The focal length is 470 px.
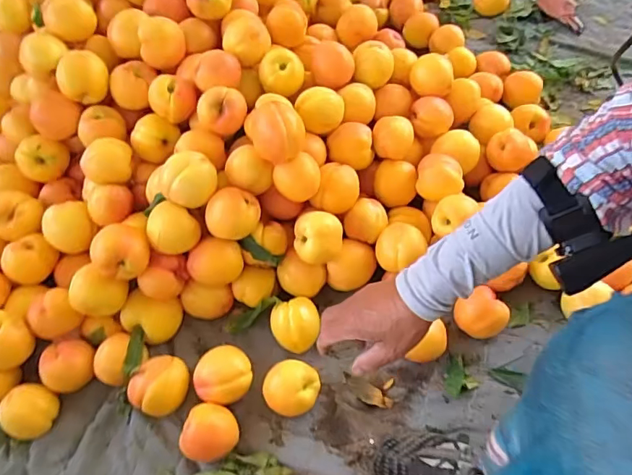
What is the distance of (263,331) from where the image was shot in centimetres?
63.3

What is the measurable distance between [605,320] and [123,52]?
0.70 meters

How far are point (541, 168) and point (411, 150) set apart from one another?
0.965 feet

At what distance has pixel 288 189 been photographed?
1.927ft

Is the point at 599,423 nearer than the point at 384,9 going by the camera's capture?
Yes

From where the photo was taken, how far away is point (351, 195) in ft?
2.04

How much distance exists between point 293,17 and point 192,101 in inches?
8.38

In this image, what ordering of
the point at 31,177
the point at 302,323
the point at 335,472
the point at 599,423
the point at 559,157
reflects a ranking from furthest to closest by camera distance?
the point at 31,177 > the point at 302,323 > the point at 335,472 > the point at 559,157 > the point at 599,423

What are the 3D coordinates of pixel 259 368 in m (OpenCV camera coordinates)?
(-0.074, 0.171, 0.620)

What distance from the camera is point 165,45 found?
0.63 m

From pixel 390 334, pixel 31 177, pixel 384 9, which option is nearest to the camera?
pixel 390 334

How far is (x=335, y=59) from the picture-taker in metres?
0.65

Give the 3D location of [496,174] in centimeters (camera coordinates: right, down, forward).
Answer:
(26.5, -9.2, 69.3)

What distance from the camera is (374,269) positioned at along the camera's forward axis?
63.8 centimetres

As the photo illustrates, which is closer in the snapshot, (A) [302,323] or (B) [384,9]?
(A) [302,323]

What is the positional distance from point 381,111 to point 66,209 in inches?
17.82

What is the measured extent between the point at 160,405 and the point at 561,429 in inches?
19.93

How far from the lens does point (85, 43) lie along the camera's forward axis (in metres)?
0.68

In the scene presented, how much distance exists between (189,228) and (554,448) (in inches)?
19.24

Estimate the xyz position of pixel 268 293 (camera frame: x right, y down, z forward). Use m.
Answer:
(-0.063, 0.075, 0.629)

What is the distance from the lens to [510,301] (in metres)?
0.64

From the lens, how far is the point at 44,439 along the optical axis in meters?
0.57
